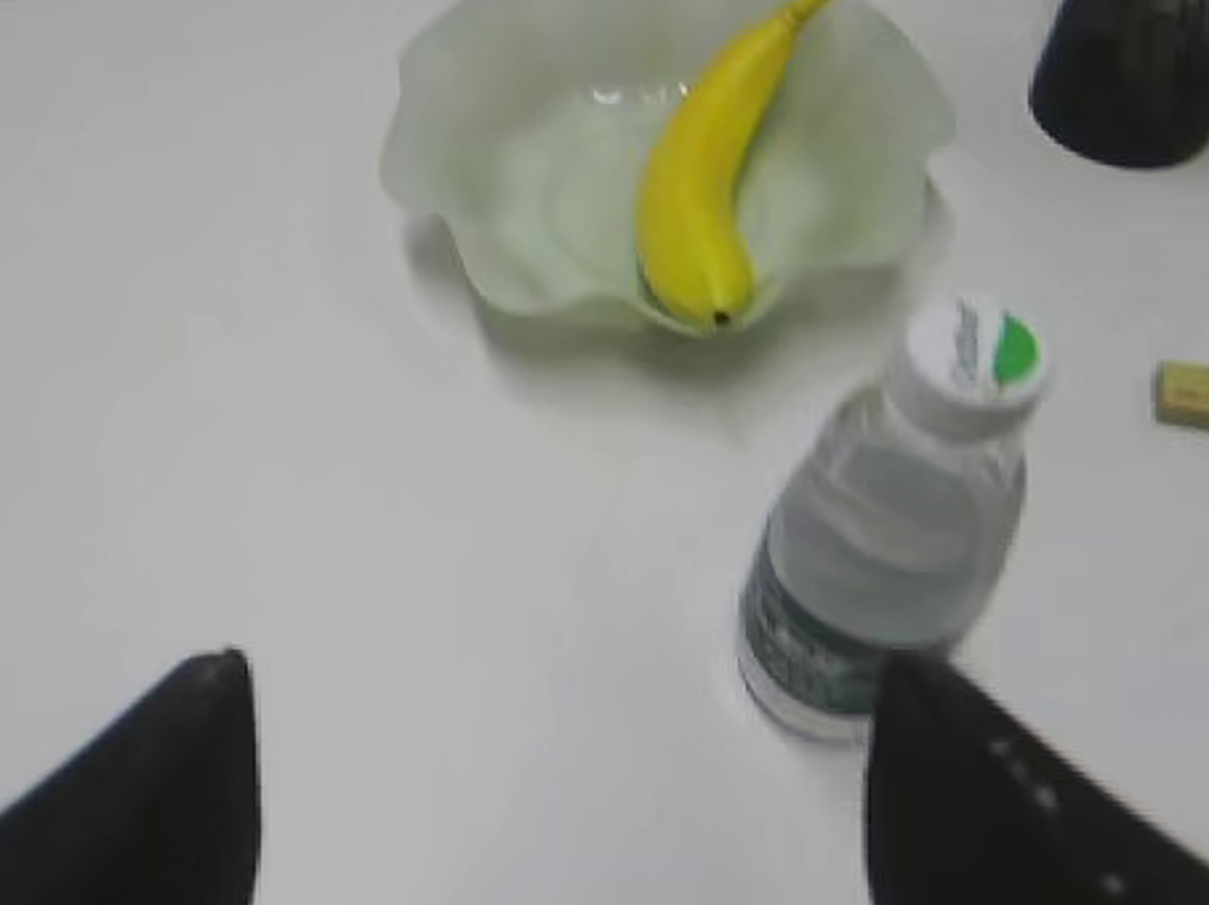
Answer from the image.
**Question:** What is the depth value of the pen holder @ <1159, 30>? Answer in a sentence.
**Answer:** The camera depth at the pen holder @ <1159, 30> is 0.497 meters.

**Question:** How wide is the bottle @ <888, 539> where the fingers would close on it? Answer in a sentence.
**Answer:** In reality, the bottle @ <888, 539> is 0.053 meters wide.

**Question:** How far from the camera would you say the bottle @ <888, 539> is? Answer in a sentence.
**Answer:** The z-distance from the camera to the bottle @ <888, 539> is 0.308 meters.

